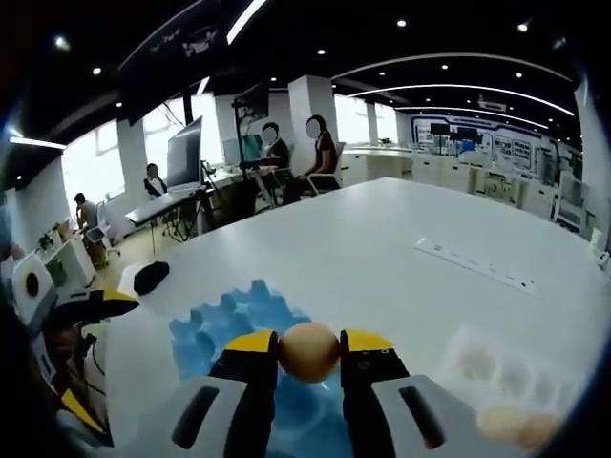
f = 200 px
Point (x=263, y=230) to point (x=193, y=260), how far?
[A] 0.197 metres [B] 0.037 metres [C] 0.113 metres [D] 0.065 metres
A
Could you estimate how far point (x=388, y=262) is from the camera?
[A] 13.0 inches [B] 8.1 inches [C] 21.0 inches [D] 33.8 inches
A
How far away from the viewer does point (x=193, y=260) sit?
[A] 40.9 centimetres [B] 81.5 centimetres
A
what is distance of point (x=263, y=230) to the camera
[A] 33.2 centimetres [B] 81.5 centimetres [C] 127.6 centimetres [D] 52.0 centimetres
D
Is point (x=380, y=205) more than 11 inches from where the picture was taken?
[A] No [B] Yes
B
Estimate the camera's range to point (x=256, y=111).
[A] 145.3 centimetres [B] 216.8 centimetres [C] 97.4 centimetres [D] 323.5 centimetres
A
